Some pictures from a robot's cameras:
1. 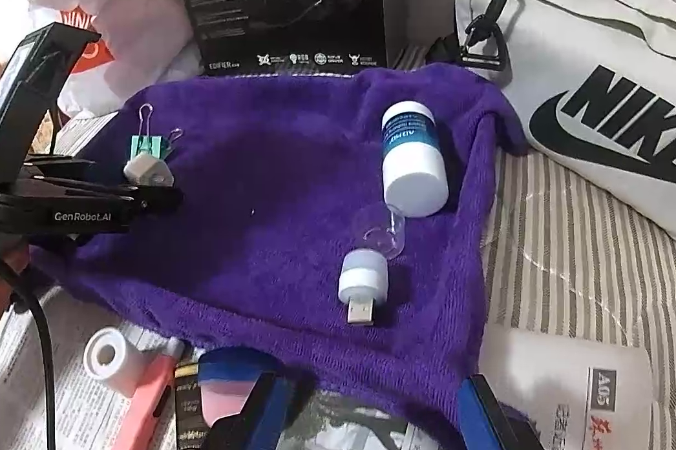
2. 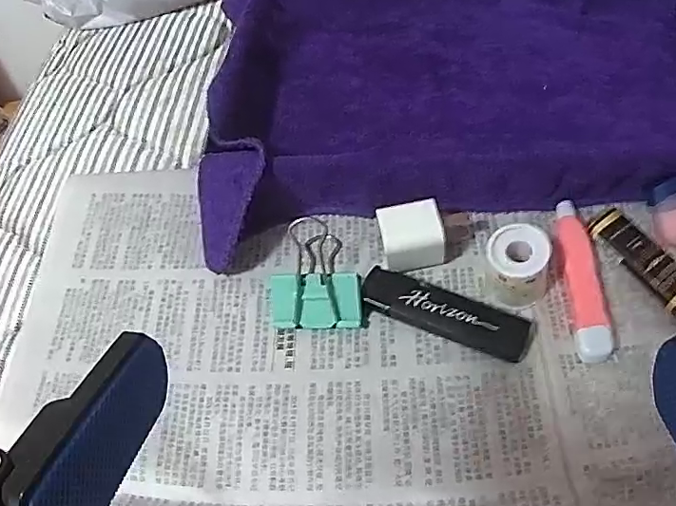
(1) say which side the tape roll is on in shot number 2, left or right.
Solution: right
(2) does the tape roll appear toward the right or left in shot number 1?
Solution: left
